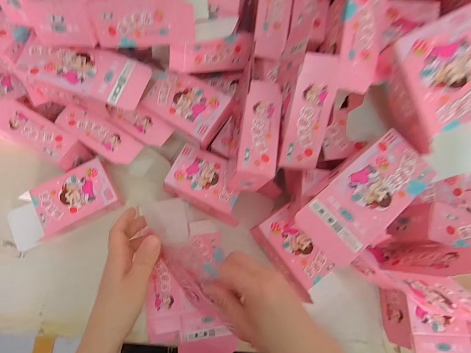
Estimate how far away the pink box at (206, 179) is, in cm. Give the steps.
Opposite edges: (171, 164), (237, 197)
Real span: about 11.1 cm
Span in pixels = sqrt((237 - 171)^2 + (197 - 164)^2) = 74 px
Focal length: about 260 px
Distance from the camera = focal length * real span / span in pixels = 260 * 11.1 / 74 = 39.0 cm
